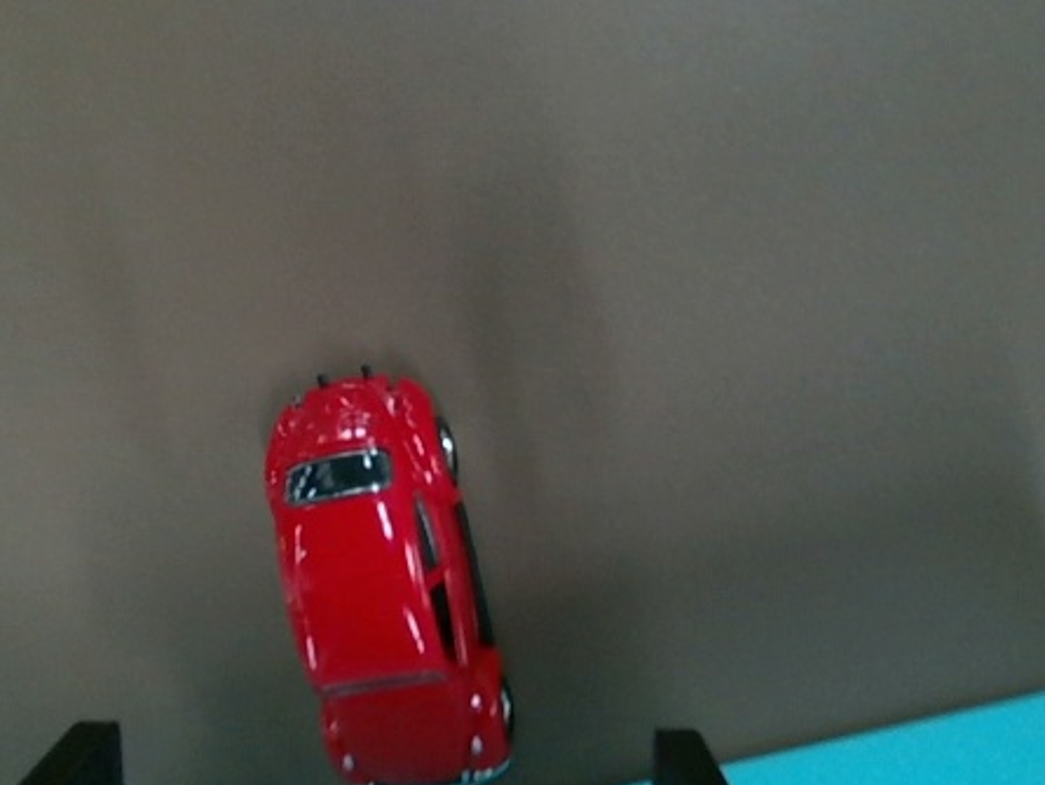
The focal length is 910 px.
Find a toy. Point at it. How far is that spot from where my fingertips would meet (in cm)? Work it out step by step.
Where the fingertips would meet: pixel (396, 748), depth ~ 16.4 cm
Toy: pixel (385, 596), depth ~ 19.5 cm
Ahead = object depth - fingertip depth = 19.5 - 16.4 = 3.1 cm
Right of the fingertips ~ -0.4 cm
Down from the fingertips ~ -2.2 cm
Total distance = sqrt(ahead**2 + right**2 + down**2) = sqrt(3.1**2 + (-0.4)**2 + (-2.2)**2) = 3.8 cm
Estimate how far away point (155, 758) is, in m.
0.232
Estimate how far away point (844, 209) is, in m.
0.195
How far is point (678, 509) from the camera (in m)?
0.209
